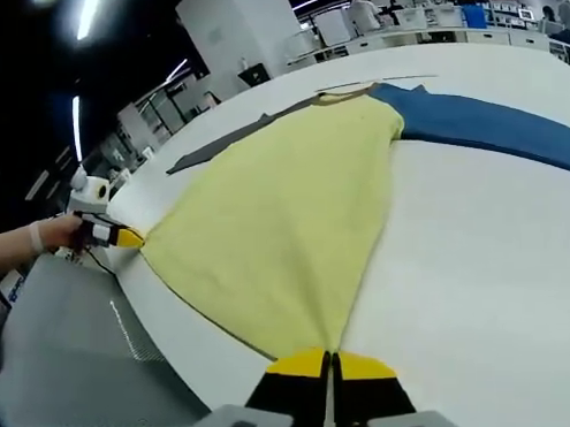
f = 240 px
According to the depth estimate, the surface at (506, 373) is 5.5 centimetres from the camera.
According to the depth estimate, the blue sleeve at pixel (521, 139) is 14.1 centimetres from the camera.
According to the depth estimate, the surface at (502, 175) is 13.2 centimetres from the camera.
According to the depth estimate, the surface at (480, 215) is 12.1 centimetres from the camera.
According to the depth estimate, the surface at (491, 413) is 4.7 centimetres from the camera.
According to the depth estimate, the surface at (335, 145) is 25.7 centimetres from the camera.
